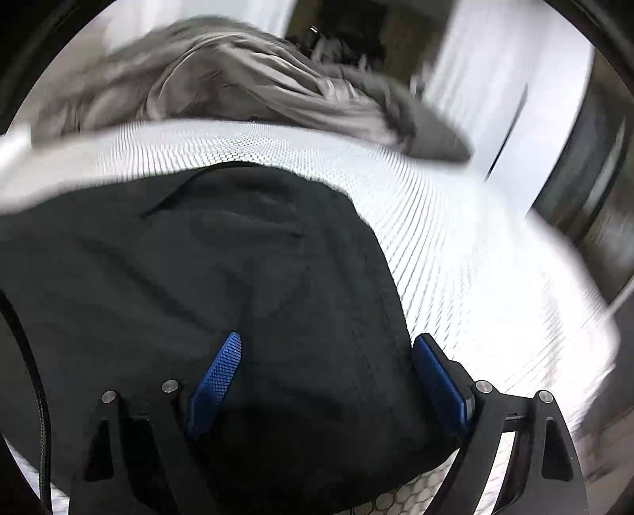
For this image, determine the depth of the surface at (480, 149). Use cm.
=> 143.7
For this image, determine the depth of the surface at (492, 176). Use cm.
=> 141.6
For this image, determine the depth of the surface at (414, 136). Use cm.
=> 52.1
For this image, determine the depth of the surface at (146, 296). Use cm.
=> 11.9
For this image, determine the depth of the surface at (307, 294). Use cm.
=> 14.4
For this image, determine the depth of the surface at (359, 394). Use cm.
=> 10.5
